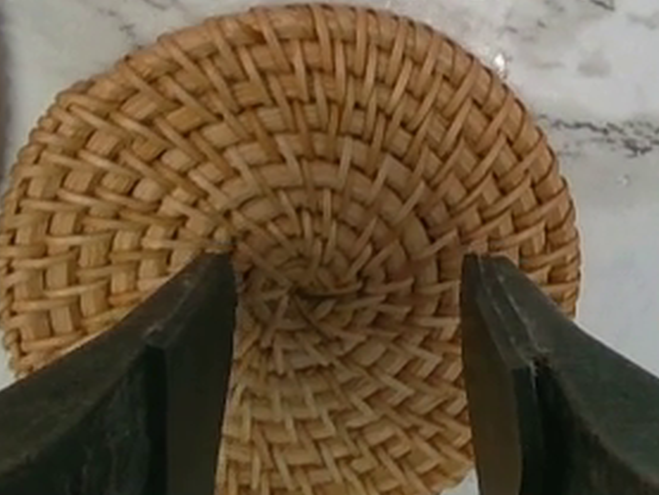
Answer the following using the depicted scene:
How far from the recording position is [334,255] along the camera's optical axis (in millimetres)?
160

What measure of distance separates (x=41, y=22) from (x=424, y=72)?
0.202 ft

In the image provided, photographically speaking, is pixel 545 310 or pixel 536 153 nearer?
pixel 545 310

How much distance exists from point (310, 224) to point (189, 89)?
3.0 centimetres

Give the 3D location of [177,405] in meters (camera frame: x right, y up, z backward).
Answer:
(-0.017, -0.018, -0.109)

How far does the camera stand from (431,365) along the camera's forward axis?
0.17m

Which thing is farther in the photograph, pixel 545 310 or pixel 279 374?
pixel 279 374

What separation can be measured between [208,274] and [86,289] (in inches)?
1.40

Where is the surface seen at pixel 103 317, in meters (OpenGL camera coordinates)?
(-0.038, -0.011, -0.162)

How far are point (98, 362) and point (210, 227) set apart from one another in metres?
0.06

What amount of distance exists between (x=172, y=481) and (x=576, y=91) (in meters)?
0.10

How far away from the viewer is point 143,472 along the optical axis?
0.309 ft

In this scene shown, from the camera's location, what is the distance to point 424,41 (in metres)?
0.15

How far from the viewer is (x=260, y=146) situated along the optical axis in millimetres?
154

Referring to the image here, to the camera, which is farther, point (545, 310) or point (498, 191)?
point (498, 191)

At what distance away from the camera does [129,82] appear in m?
0.15

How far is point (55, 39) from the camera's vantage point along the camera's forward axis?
0.15m

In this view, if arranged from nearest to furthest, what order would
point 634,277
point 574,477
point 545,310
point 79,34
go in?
point 574,477 → point 545,310 → point 79,34 → point 634,277

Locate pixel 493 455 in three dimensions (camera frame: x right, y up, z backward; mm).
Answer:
(20, -25, -113)

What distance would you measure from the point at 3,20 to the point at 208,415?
0.229 ft

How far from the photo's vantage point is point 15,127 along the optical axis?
0.501ft

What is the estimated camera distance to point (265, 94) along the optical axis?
0.15m

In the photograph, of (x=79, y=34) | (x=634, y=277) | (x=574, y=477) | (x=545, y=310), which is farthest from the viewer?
(x=634, y=277)
